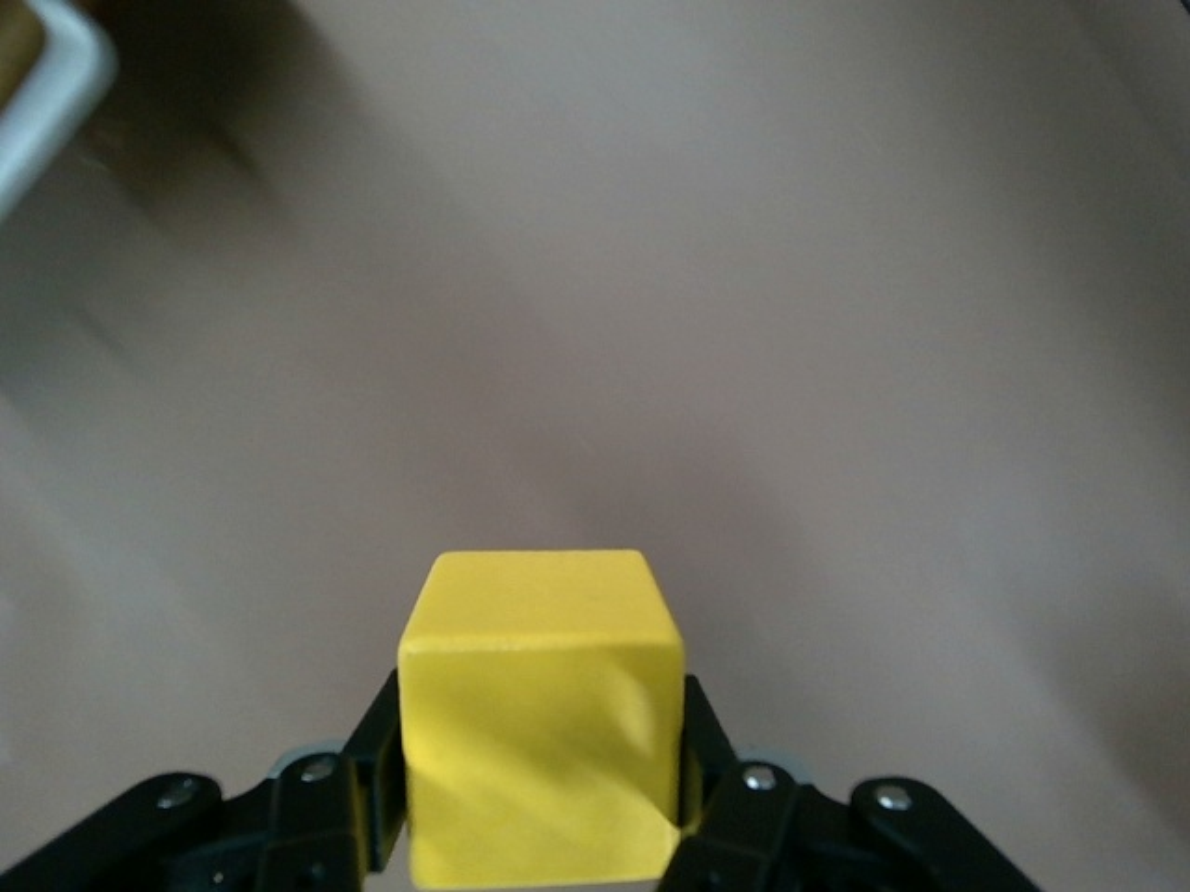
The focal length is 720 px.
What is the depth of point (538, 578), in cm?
15.6
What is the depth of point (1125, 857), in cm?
49.4
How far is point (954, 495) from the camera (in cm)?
45.7
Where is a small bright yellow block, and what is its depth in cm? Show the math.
Position in the image: (543, 664)
Edge pixels: (403, 720), (681, 717)
Span in pixels = √((681 − 403)² + (720 − 717)²) = 278 px
Physical span ≈ 4.9 cm
Depth = focal length × physical span / span in pixels = 720 × 4.9 / 278 = 12.7 cm
